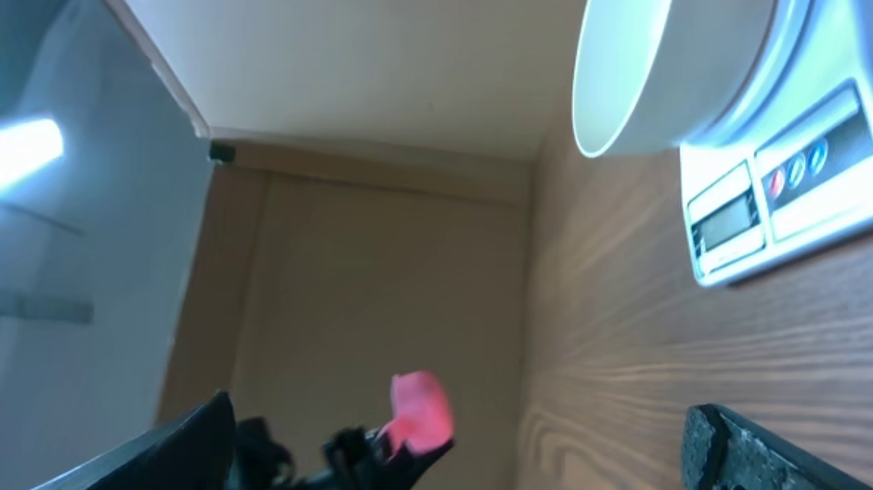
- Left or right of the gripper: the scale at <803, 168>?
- Right
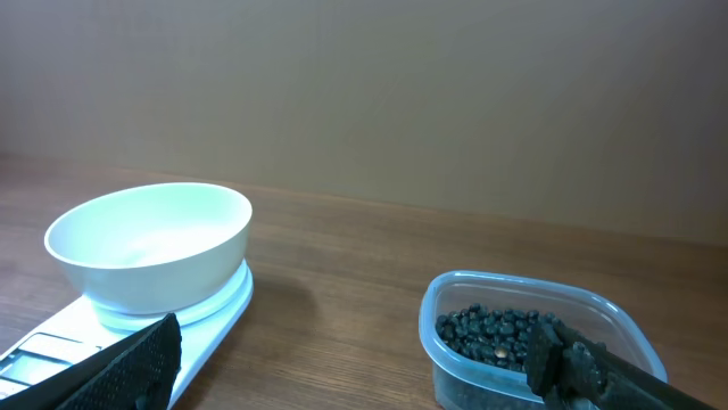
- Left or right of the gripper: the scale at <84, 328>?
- Left
